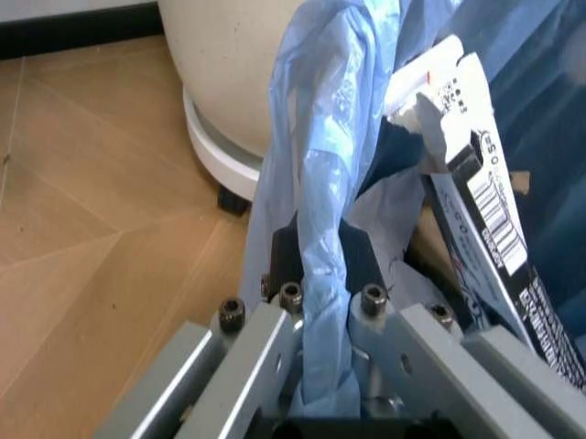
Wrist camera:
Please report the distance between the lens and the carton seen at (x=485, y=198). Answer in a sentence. The depth of the carton seen at (x=485, y=198) is 13.8 centimeters.
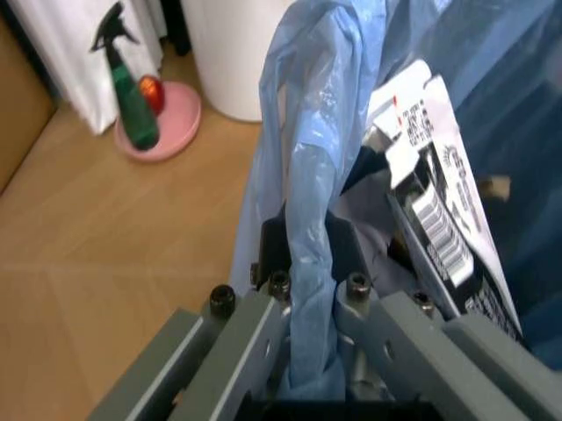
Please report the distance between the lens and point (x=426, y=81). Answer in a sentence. The depth of point (x=426, y=81) is 16.1 centimeters.
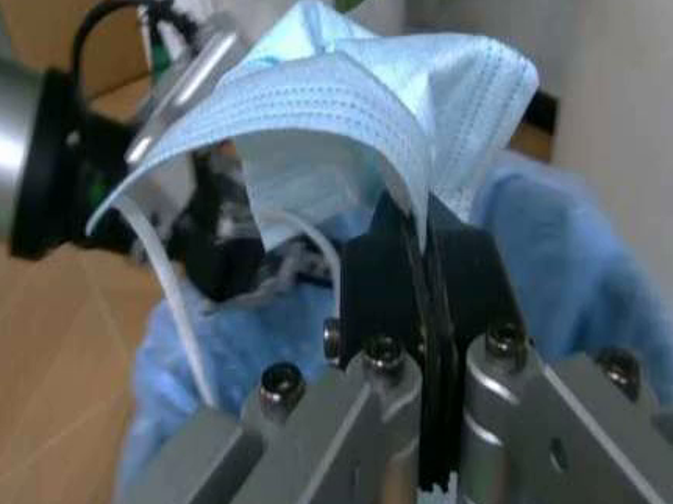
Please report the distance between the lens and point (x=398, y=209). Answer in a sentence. The depth of point (x=398, y=209) is 13.0 centimeters.
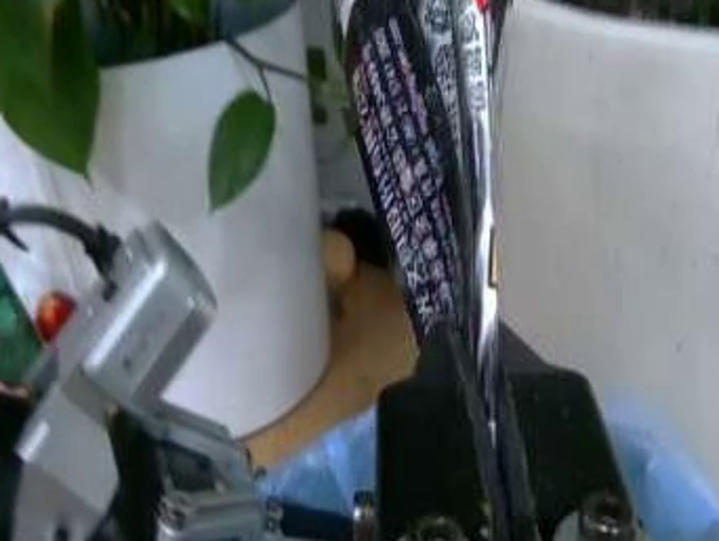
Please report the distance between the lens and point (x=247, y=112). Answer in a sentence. The depth of point (x=247, y=112) is 67.9 centimeters.
